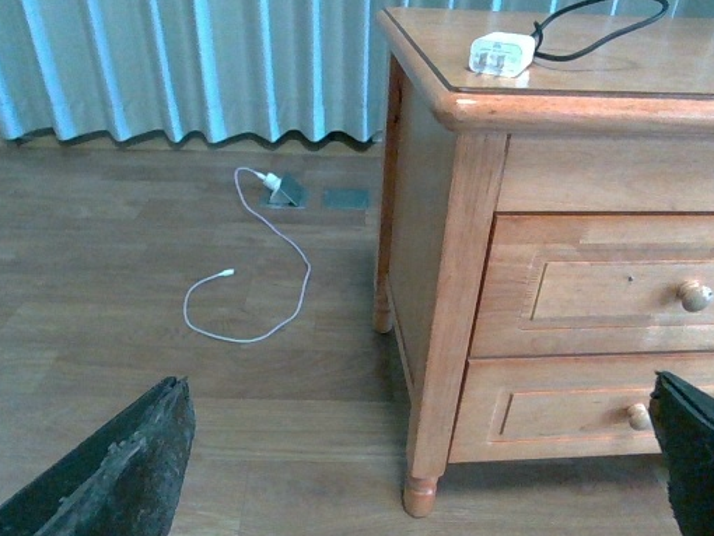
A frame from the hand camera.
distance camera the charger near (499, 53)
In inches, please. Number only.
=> 15.7
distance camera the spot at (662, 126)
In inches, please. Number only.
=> 15.3
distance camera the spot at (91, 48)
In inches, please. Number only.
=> 62.3
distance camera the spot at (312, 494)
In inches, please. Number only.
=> 27.3
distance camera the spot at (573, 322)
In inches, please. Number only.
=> 19.5
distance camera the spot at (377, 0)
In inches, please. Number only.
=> 61.1
